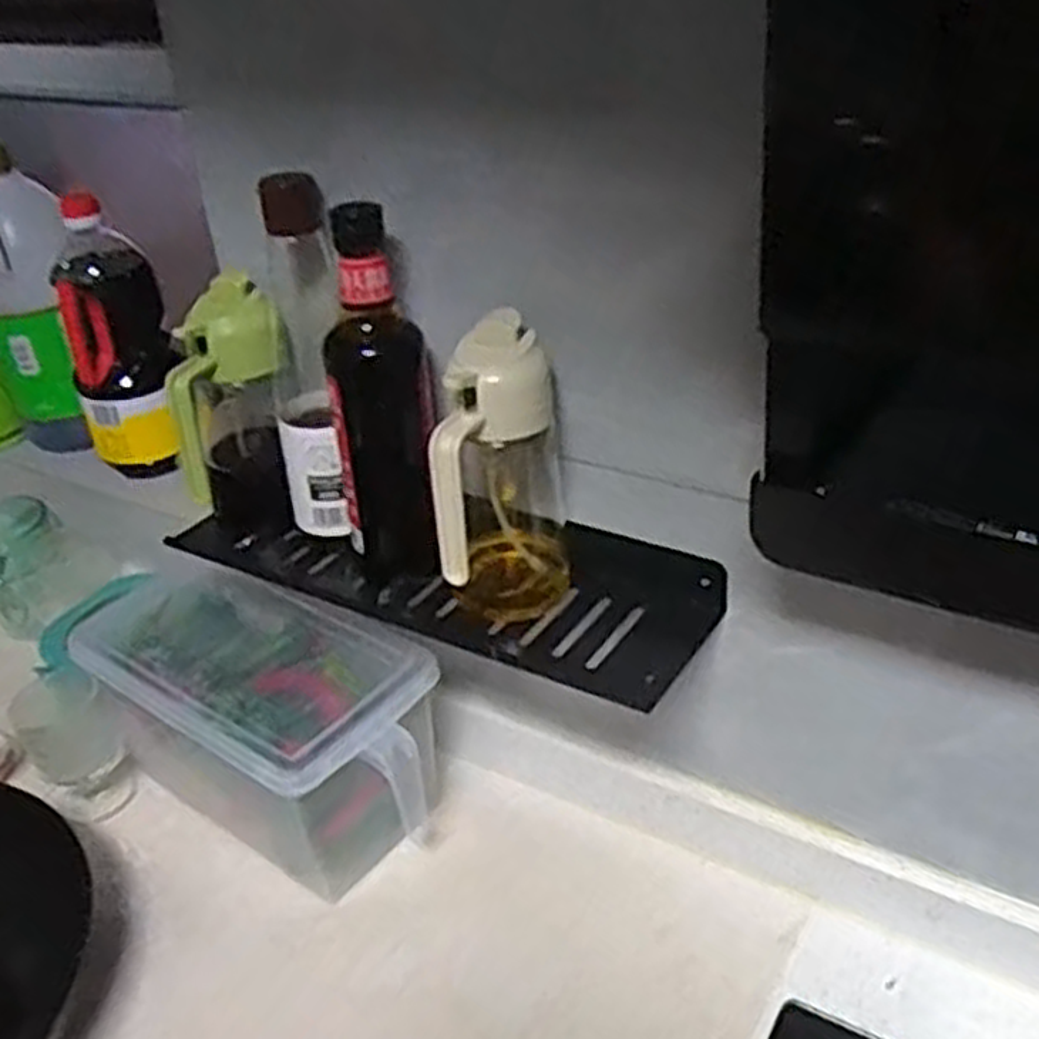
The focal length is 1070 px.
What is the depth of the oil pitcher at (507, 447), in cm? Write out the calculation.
Edges: (489, 312), (513, 624)
Physical size ≈ 19.1 cm
Apparent size = sqrt((513 - 489)^2 + (624 - 312)^2) = 313 px
Distance from the camera = focal length * physical size / apparent size = 1070 * 19.1 / 313 = 65.3 cm
